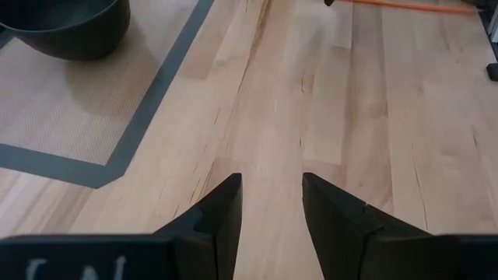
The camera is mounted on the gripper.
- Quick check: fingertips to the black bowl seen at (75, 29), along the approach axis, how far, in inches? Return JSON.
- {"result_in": 8.1}
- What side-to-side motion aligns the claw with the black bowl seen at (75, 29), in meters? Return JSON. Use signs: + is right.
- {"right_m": -0.206}
